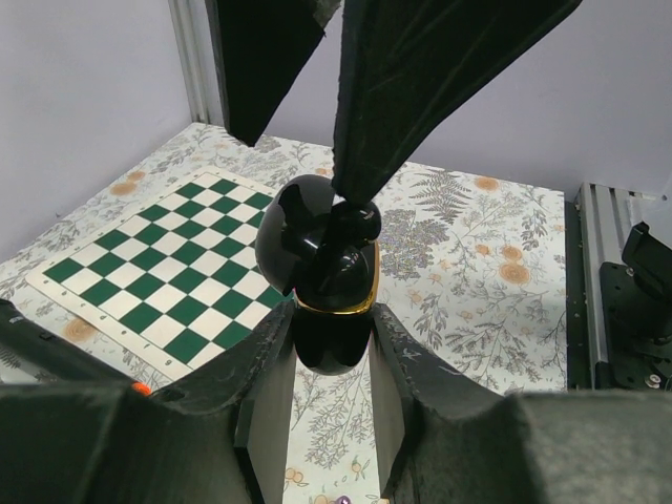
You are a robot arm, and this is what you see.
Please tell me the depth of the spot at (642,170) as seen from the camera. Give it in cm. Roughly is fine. 72 centimeters
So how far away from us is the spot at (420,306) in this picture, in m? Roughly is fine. 0.54 meters
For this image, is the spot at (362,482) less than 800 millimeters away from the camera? yes
